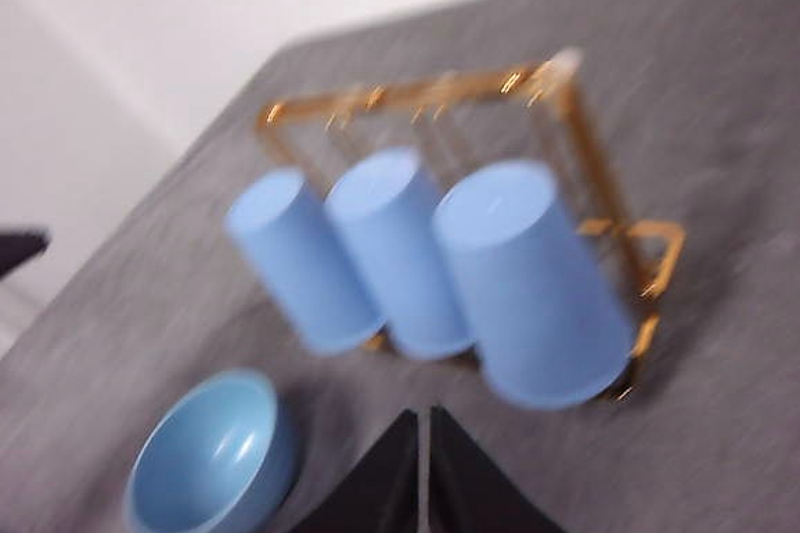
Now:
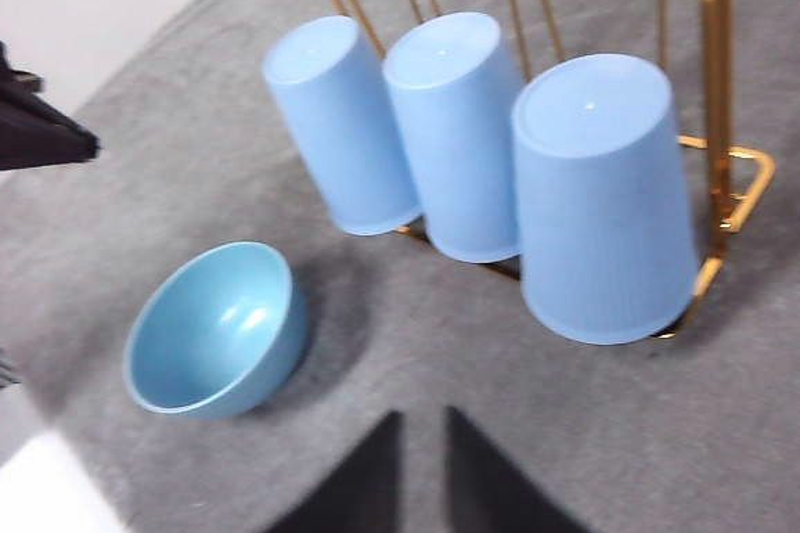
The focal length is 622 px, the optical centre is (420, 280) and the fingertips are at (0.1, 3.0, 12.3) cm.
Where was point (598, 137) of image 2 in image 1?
[506, 225]
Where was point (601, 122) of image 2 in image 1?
[506, 214]
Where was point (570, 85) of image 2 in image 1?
[477, 192]
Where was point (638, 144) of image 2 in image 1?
[538, 225]
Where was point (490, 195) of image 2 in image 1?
[439, 293]
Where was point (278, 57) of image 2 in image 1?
[239, 211]
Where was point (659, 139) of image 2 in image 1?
[554, 218]
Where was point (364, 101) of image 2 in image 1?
[316, 236]
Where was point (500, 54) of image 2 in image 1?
[421, 178]
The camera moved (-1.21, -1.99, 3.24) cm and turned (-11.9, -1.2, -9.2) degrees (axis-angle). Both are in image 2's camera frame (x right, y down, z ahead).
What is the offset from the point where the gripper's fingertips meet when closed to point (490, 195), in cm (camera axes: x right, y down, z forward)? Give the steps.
Same point in image 1: (439, 293)
Lens distortion: small
With the camera's turn undone = (439, 293) rotated by (11.9, 1.2, 9.2) degrees = (461, 167)
Parallax in x = 461 - 490 = -29 px
Pixels from centre = 461 - 420 = 41 px
Depth = (focal length · move right - pixels from centre · move ahead) / parallax = (622 · (-1.21) - 41 · 3.24) / (-29) = (-752.62 - 132.84) / (-29) = -885.46 / (-29) = 30.5 cm
Right of the camera = (x - centre x) · depth / focal length = (490 - 420) · 30.5 / 622 = 3.4 cm
Down from the camera = (y - centre y) · depth / focal length = (195 - 280) · 30.5 / 622 = -4.2 cm
From the fingertips = (right, down, depth) - fingertips = (3.4, -4.2, 30.5) - (0.1, 3.0, 12.3) = (3.3, -7.2, 18.2) cm
Between the fingers? no
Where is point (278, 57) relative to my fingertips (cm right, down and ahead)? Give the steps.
Same point in image 1: (239, 211)
Lens distortion: small, but there's too little parallax to triangulate reliably
Depth by eye ≈ 33.4 cm
Right of the camera = (x - centre x) · depth / focal length = (278 - 420) · 33.4 / 622 = -7.6 cm
Down from the camera = (y - centre y) · depth / focal length = (57 - 280) · 33.4 / 622 = -12.0 cm
From the fingertips = (right, down, depth) - fingertips = (-7.6, -12.0, 33.4) - (0.1, 3.0, 12.3) = (-7.7, -15.0, 21.1) cm
Between the fingers? no
